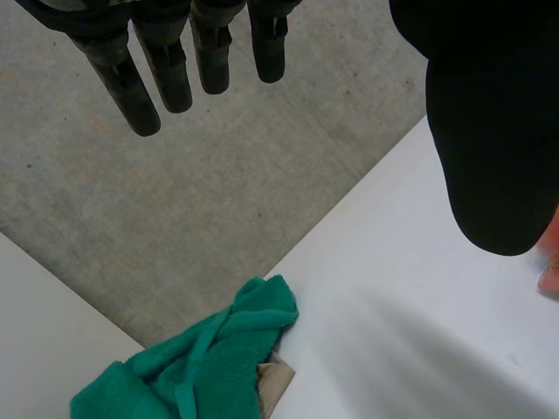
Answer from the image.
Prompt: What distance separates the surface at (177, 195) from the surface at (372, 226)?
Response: roughly 38.0 cm

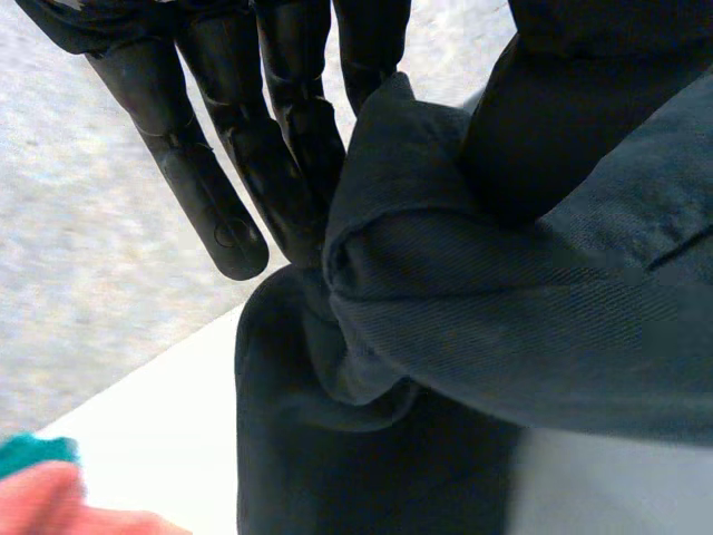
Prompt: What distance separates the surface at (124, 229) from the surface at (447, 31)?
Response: roughly 66.8 cm

